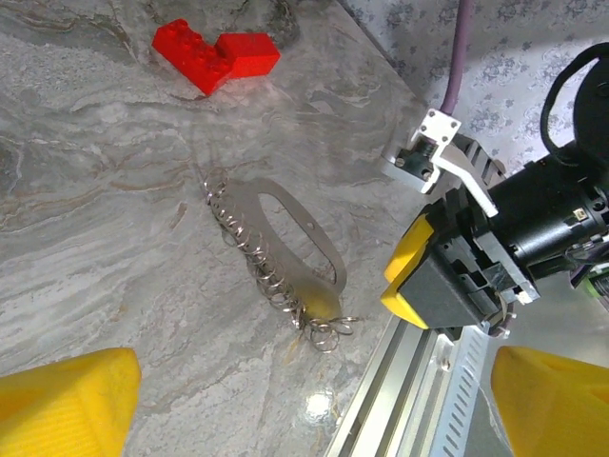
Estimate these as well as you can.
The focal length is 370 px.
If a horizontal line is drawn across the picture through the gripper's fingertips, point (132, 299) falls above it.
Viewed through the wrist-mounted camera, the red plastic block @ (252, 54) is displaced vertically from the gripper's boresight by 6.9 cm up.
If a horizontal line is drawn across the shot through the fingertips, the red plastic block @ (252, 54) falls above it.
